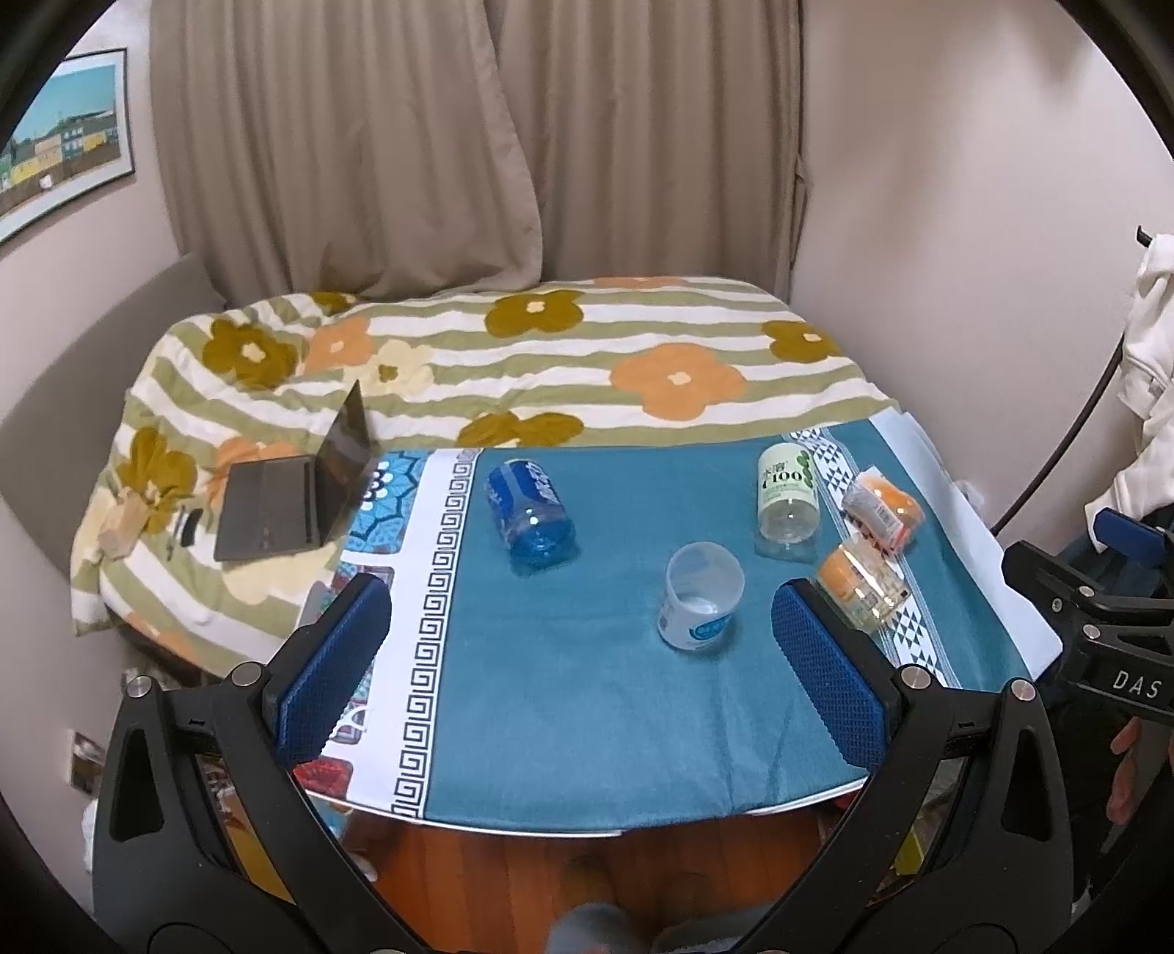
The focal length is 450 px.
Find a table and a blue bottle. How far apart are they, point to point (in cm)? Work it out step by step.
Table: at (600, 809), depth ≈ 25.5 cm
Blue bottle: at (530, 503), depth ≈ 41.3 cm
Offset across the image ≈ 22.3 cm
Depth offset = 41.3 - 25.5 = 15.8 cm
Straight-line distance = √(offset across the image² + depth offset²) = √(22.3² + 15.8²) = 27.3 cm
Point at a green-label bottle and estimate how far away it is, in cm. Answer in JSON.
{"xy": [786, 490], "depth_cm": 41.4}
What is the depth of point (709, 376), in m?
0.993
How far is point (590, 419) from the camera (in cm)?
91.0
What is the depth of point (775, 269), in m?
1.461
